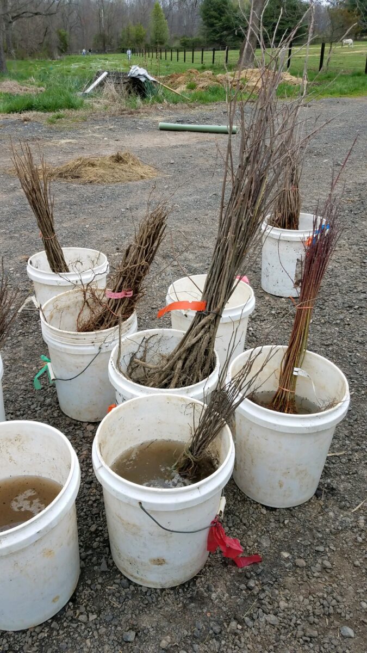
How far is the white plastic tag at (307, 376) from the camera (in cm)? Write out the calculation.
Edge pixels: (294, 367), (322, 404)
True size ≈ 18.9 cm
Apparent size = √((322 − 294)² + (404 − 367)²) = 46 px
Focal length ≈ 460 px
Depth = focal length × true size / apparent size = 460 × 18.9 / 46 = 189.0 cm
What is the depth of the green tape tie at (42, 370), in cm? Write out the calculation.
Edge pixels: (46, 356), (36, 390)
True size ≈ 17.5 cm
Apparent size = √((46 − 36)² + (390 − 356)²) = 35 px
Depth = focal length × true size / apparent size = 460 × 17.5 / 35 = 230.0 cm
